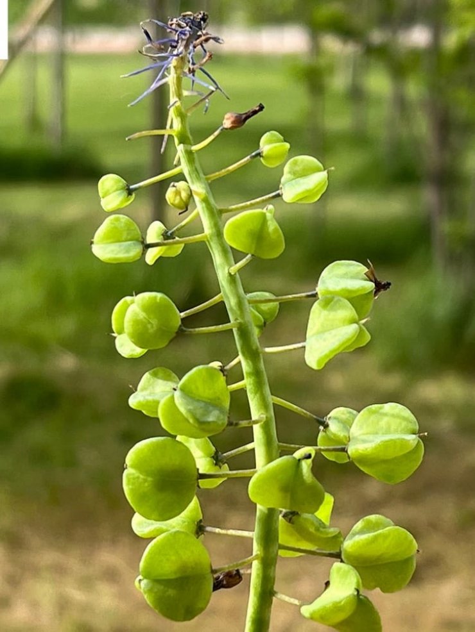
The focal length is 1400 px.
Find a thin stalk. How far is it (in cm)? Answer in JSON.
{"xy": [314, 447], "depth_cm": 18.4}
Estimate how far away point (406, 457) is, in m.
0.19
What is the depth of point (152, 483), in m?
0.18
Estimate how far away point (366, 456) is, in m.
0.18
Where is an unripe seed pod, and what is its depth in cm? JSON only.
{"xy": [114, 192], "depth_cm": 19.6}
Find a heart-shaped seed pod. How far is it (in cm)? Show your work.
Pixel: (160, 477)
Edge pixels: (158, 520), (160, 436)
Apparent size = √((160 − 158)² + (520 − 436)²) = 84 px
True size ≈ 1.1 cm
Depth = focal length × true size ÷ apparent size = 1400 × 1.1 ÷ 84 = 18.3 cm
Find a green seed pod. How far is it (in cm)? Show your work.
Pixel: (176, 575)
Edge pixels: (169, 531), (183, 620)
Apparent size = √((183 − 169)² + (620 − 531)²) = 90 px
True size ≈ 1.2 cm
Depth = focal length × true size ÷ apparent size = 1400 × 1.2 ÷ 90 = 18.7 cm
